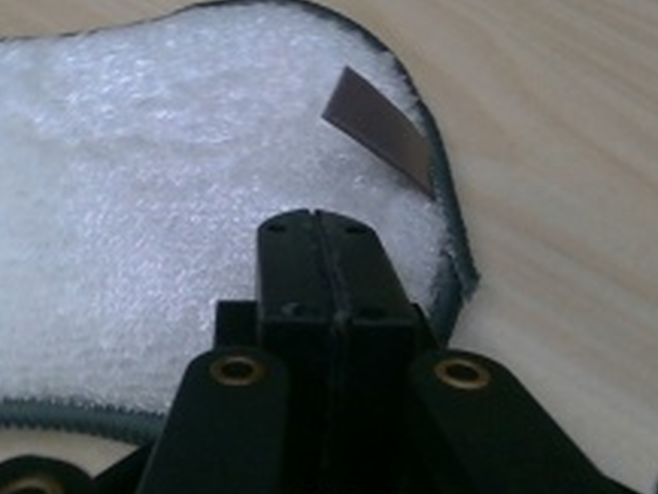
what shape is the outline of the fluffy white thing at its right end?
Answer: it's rounded, curving around at the end.
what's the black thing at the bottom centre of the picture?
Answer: a robot gripper
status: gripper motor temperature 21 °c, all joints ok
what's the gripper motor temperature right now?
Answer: 21 °c
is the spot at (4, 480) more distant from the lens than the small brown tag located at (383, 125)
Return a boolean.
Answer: false
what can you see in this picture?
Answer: a black gripper, a fluffy white pad with a dark stitched edge and a small brown tag, and a light wood-grain surface.
